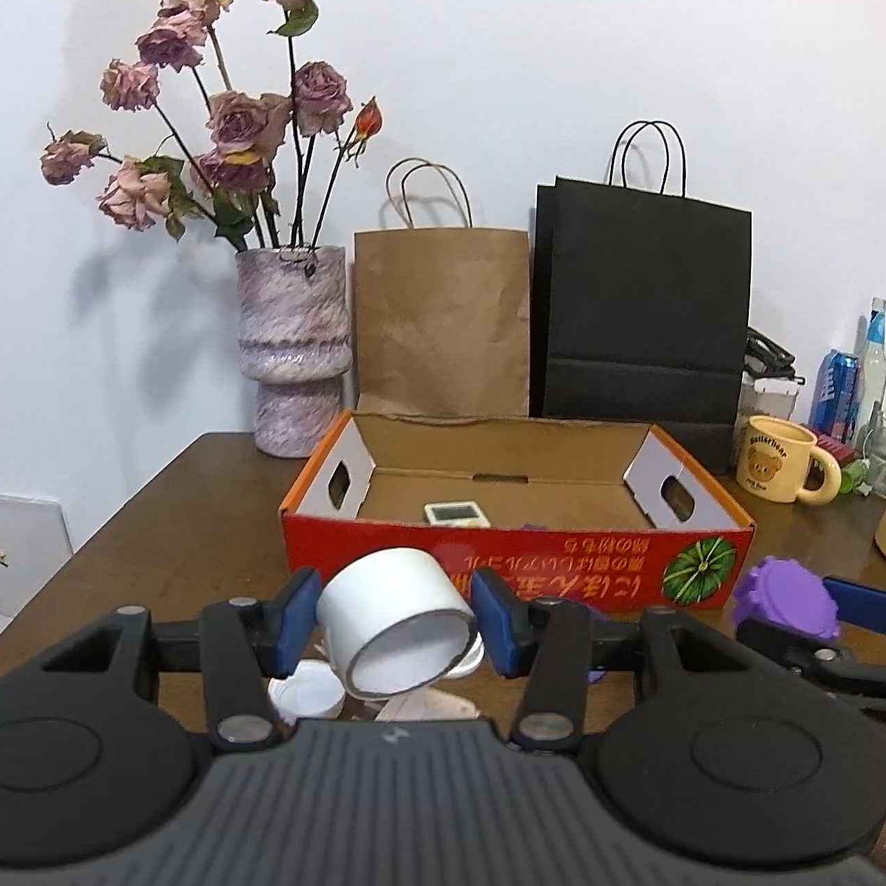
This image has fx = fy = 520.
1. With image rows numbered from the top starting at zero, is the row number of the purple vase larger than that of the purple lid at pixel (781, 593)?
no
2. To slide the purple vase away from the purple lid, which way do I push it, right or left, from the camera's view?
left
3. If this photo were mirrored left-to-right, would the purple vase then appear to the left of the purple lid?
no
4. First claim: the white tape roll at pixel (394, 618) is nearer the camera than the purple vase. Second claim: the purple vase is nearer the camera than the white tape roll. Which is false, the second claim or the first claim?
the second claim
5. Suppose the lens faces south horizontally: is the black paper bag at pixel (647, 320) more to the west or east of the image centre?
west
